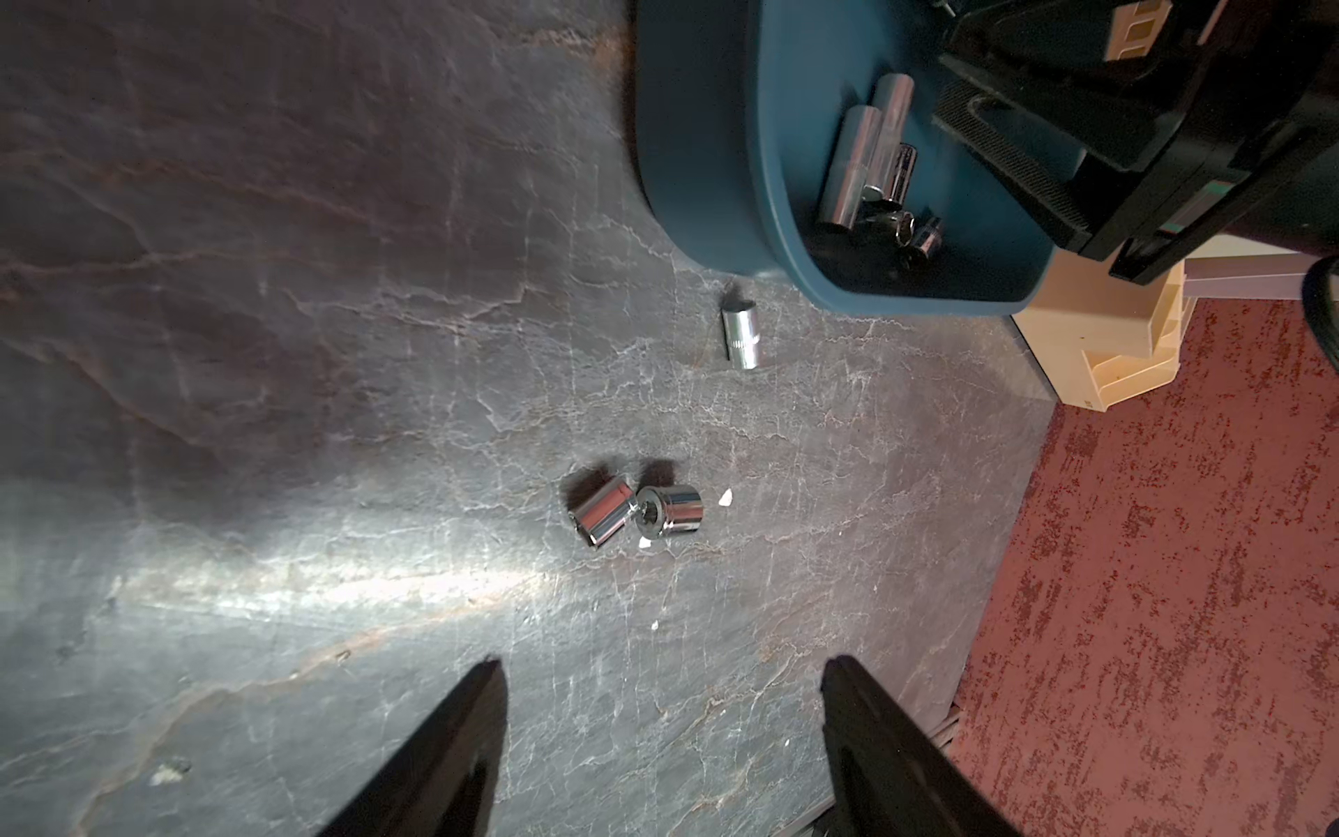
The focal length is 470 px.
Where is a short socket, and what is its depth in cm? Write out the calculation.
Location: (602, 515)
Opposite edges: (581, 533), (631, 490)
Apparent span = sqrt((631 - 581)^2 + (533 - 490)^2) = 66 px
Real span ≈ 2.2 cm
Depth = focal length * real span / apparent span = 470 * 2.2 / 66 = 15.7 cm
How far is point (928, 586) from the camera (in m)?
0.459
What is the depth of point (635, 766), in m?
0.230
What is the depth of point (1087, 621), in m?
0.609
